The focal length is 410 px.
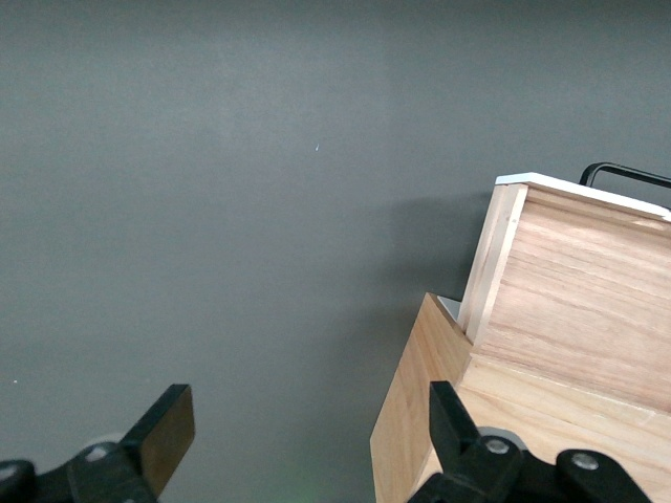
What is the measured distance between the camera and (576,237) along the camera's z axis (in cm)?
44.5

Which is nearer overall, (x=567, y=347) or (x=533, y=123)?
(x=567, y=347)

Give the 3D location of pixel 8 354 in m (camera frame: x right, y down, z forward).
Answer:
(-0.503, 0.151, 0.615)

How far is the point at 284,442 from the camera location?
0.643 m

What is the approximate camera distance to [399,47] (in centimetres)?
51.7

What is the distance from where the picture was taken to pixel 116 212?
0.566 metres

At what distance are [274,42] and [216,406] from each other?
1.741 ft

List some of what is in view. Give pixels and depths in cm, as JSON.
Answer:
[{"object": "box", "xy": [524, 409], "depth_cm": 38.7}]

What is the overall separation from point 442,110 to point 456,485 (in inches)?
20.53

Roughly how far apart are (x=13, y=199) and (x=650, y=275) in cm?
81.8

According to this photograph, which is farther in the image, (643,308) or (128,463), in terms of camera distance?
(643,308)

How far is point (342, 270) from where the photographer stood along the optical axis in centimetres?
58.1

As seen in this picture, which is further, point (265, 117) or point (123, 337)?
point (123, 337)

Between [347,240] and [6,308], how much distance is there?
51.6 cm

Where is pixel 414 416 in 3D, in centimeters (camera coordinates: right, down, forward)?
(8.9, 18.7, 47.2)

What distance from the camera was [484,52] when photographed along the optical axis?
0.517 m

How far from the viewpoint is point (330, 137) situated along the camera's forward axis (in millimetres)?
542

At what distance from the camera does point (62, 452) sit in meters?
0.651
